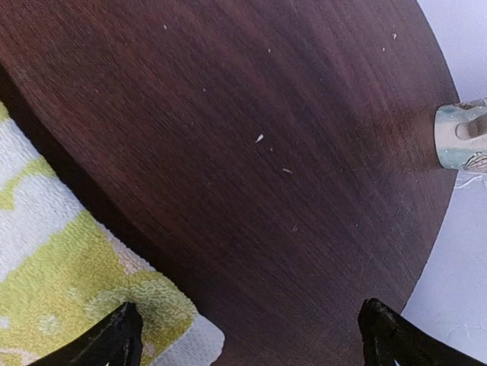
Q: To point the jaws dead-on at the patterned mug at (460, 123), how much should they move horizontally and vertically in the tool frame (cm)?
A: 21.5 centimeters to the right, 6.2 centimeters up.
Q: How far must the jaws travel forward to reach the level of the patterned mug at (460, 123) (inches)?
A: ~5.5 inches.
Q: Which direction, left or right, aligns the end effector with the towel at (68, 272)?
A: Left.
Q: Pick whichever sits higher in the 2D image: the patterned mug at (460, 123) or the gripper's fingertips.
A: The patterned mug at (460, 123).
